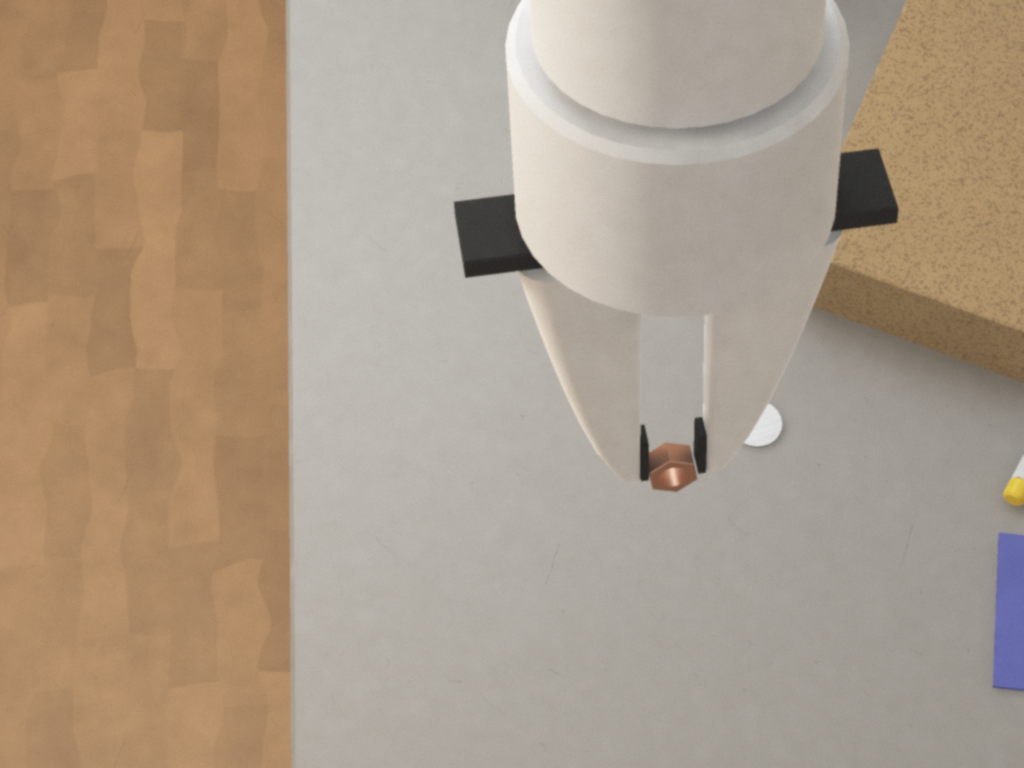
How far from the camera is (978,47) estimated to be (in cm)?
106.7

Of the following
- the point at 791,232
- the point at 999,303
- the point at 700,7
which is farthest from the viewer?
the point at 999,303

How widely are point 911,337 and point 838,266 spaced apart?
0.052 metres

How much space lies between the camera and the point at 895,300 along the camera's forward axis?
1020 millimetres

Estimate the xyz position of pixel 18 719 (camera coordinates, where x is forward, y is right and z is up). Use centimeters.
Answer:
(174.3, -36.4, -24.8)

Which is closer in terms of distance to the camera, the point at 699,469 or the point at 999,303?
the point at 699,469

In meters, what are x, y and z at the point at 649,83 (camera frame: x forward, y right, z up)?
(0.504, 0.029, 0.064)

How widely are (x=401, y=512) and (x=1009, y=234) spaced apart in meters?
0.288

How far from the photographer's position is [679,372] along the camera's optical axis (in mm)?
1039

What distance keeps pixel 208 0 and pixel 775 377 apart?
1.503 meters

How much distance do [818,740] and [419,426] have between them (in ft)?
0.718

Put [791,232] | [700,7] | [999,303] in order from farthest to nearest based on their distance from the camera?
[999,303], [791,232], [700,7]

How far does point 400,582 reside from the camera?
995mm

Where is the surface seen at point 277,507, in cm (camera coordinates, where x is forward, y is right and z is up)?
(182.0, -18.1, -9.5)

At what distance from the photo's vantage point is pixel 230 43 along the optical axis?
2.025 meters

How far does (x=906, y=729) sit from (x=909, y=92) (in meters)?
0.287

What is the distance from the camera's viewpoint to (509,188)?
1.085m

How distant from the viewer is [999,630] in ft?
3.209

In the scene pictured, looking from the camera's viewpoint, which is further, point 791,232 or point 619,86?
point 791,232

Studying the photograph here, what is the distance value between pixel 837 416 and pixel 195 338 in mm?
950

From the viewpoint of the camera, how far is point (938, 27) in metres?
1.072

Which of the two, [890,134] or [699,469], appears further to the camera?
[890,134]

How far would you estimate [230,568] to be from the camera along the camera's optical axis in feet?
5.895
